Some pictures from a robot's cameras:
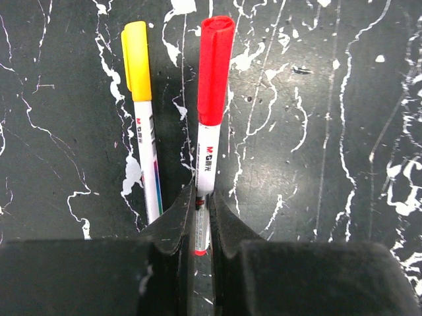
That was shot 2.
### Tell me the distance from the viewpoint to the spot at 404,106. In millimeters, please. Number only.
161

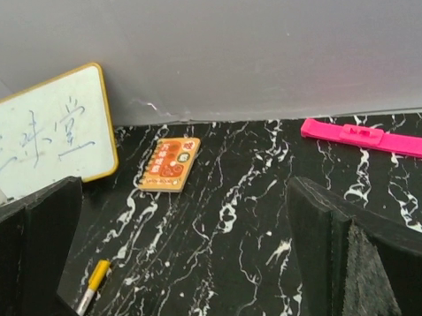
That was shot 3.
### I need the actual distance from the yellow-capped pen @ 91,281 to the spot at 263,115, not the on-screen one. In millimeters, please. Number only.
352

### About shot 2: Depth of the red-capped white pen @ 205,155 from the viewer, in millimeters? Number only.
122

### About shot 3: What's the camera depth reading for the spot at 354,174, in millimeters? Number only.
429

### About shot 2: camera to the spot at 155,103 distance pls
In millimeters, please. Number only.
157

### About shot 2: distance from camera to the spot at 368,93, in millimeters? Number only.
158

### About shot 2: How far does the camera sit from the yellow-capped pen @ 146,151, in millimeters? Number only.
155

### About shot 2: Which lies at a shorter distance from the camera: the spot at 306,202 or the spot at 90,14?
spot at 90,14

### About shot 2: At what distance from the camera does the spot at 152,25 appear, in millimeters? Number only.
146

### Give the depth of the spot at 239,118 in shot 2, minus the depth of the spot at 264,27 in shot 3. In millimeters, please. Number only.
-300

